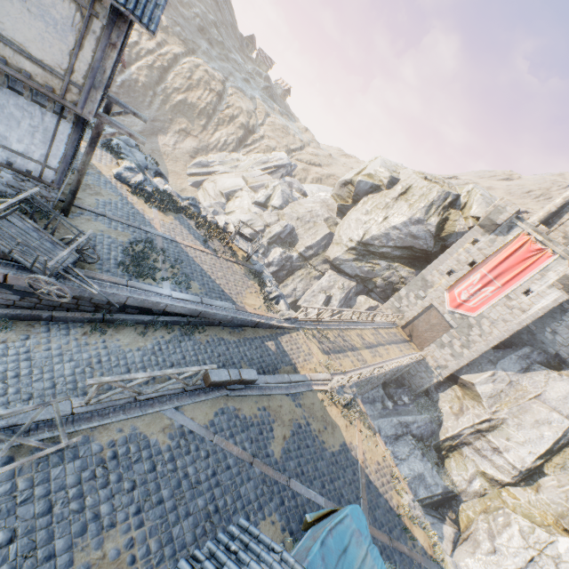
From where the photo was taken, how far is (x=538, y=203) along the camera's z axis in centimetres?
6719

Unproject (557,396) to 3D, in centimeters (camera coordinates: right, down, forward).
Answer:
(2141, 874, 2228)

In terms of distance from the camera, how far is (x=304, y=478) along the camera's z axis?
941cm

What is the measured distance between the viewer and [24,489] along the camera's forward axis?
17.4 feet

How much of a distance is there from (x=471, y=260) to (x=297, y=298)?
18344 millimetres

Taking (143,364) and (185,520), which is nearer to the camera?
(185,520)

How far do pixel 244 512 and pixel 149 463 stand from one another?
2839mm

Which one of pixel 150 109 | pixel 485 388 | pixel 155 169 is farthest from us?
pixel 150 109

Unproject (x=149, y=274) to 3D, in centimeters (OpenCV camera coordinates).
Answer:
(-532, -40, 1123)

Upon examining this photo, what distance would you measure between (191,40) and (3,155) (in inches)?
2756

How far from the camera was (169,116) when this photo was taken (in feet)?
150

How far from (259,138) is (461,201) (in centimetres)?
4088

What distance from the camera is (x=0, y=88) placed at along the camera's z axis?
7.93m

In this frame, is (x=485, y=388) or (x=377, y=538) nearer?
(x=377, y=538)

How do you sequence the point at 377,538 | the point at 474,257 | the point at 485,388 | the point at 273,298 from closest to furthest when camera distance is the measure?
the point at 377,538, the point at 273,298, the point at 485,388, the point at 474,257

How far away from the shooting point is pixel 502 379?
24703mm

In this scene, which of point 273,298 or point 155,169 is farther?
point 155,169

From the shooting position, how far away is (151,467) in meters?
6.85

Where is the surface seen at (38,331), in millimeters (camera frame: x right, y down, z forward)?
(-7912, 1502, 9156)

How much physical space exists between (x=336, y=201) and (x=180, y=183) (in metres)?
22.9

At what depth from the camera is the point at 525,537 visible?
16672mm

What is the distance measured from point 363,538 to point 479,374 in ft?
85.1

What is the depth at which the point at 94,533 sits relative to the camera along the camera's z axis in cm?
548
